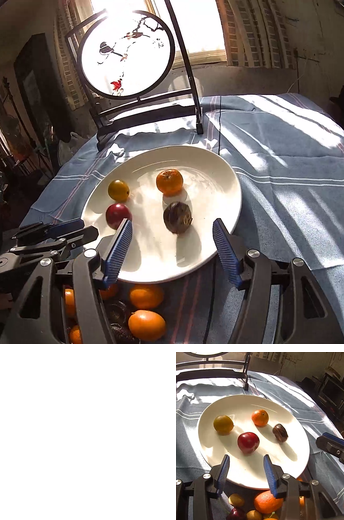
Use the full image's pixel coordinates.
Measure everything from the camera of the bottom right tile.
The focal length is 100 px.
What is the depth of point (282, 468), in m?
0.182
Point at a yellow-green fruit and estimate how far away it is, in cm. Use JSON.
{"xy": [223, 424], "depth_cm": 19.2}
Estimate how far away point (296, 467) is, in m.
0.173
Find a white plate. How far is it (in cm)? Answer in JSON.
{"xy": [289, 464], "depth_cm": 19.0}
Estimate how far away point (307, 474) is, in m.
0.187
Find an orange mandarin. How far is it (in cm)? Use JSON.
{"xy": [260, 417], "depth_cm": 23.2}
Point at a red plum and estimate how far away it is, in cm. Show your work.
Location: (248, 442)
Opposite edges: (239, 448), (257, 435)
Span in the image = sqrt((257 - 239)^2 + (448 - 435)^2) = 22 px
Real span ≈ 3.8 cm
Depth = focal length * real span / span in the image = 100 * 3.8 / 22 = 17.3 cm
